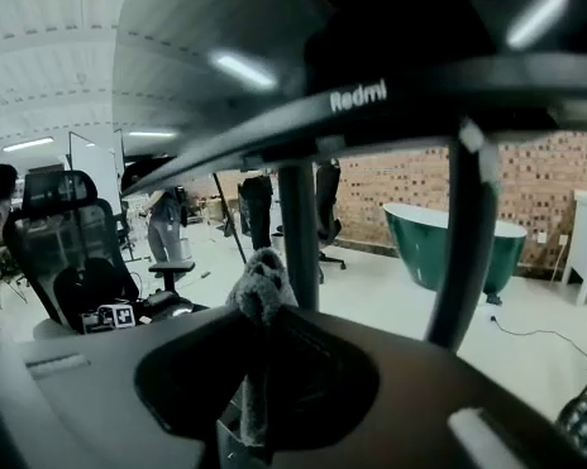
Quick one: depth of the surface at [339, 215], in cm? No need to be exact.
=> Around 261 centimeters
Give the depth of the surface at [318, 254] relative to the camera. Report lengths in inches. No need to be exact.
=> Around 11 inches
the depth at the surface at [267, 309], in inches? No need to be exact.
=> Around 4 inches
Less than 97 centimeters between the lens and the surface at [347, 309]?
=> No
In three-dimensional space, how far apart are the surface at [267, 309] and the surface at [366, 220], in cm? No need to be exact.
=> Around 248 centimeters
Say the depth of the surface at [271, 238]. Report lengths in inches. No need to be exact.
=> Around 109 inches
